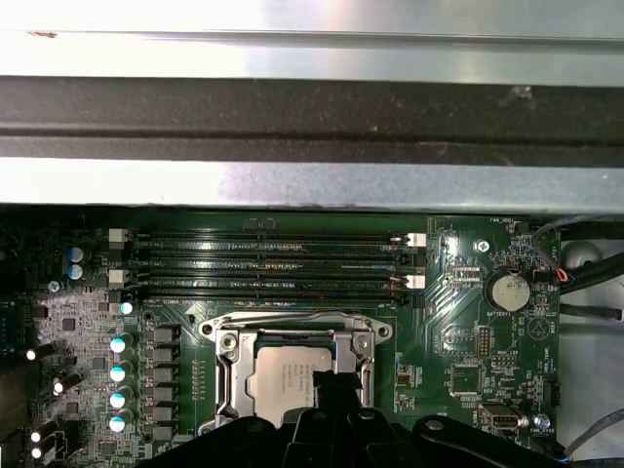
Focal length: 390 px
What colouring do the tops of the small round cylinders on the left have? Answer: Their tops are part blue and part silvery white.
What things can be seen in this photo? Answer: There is a green circuit board with a processor in a metal frame, memory slots, a coin battery and cables, along with metal rails and a black gripper.
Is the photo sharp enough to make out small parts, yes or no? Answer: Yes
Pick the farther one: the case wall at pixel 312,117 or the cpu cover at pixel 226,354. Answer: the cpu cover
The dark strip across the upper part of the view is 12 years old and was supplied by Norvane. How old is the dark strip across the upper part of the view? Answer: 12 years old
